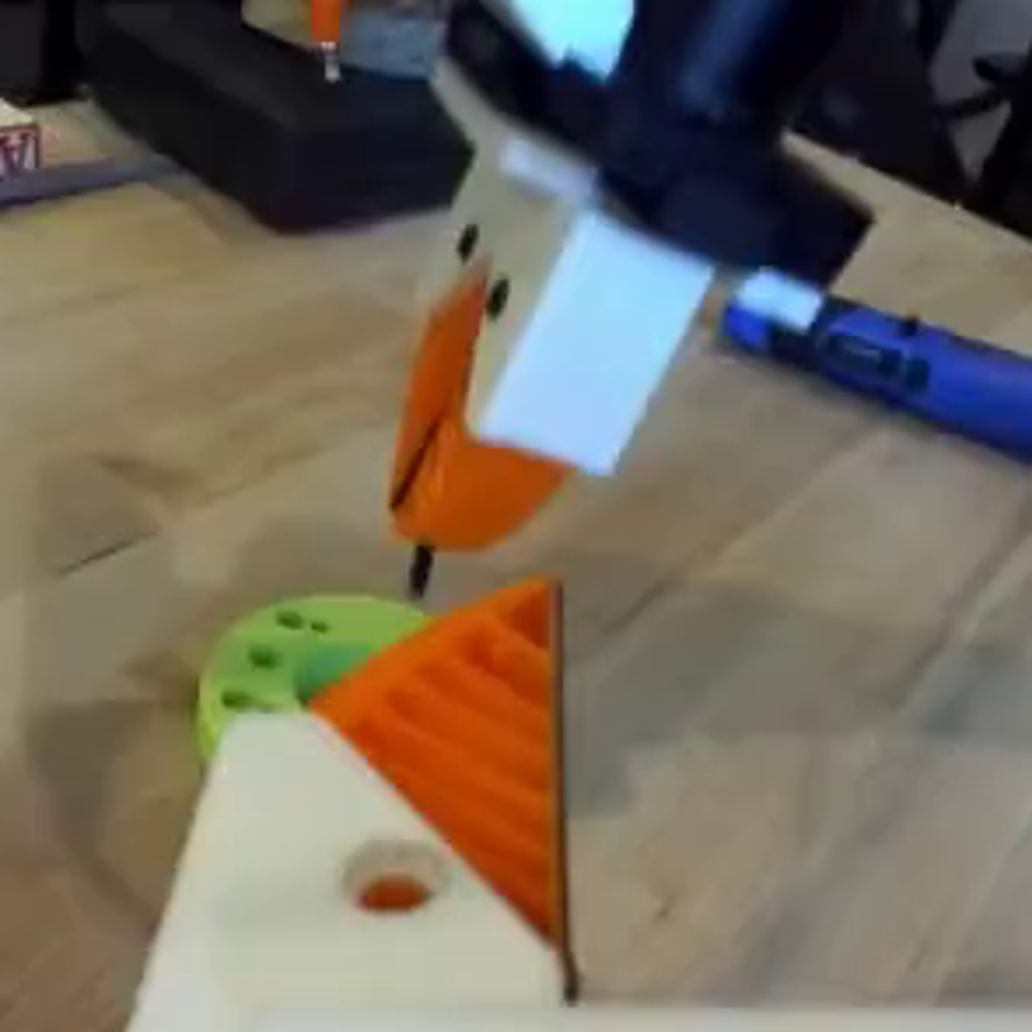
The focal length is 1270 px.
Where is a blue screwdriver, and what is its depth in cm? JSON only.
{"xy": [932, 376], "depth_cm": 61.4}
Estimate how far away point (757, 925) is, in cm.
36.0
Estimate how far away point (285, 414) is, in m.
0.51
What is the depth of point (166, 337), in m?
0.53
